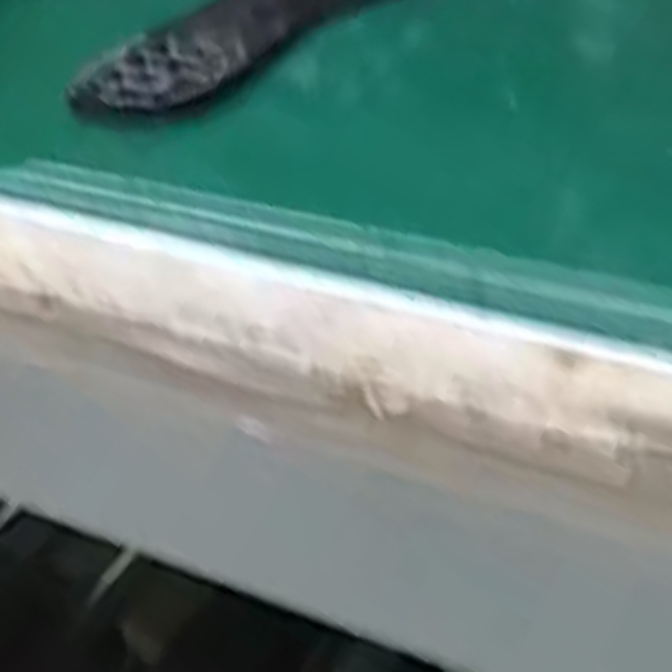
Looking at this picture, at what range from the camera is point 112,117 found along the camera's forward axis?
0.460 m

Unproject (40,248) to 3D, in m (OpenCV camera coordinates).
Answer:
(-0.082, -0.024, 0.364)

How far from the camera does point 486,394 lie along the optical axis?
30.1cm

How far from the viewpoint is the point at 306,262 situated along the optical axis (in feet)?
1.180

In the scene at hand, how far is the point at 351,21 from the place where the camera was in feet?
1.727

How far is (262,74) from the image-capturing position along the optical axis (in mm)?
481

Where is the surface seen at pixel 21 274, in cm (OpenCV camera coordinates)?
(-8.5, -1.7, 35.5)

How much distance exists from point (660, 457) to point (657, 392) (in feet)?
0.077

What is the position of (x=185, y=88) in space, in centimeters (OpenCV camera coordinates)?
(-5.3, -8.8, 46.5)

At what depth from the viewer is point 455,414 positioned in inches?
11.91

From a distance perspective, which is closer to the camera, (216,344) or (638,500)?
(638,500)

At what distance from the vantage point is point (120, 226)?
375 mm

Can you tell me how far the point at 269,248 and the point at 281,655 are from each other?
349mm

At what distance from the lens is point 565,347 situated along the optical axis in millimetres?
321

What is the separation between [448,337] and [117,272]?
0.093 metres

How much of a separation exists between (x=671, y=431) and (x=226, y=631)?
41.0 cm

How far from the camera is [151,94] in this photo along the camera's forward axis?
0.458 meters

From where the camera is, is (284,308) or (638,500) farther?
(284,308)

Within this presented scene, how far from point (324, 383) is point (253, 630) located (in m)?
0.369

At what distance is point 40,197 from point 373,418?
133 millimetres
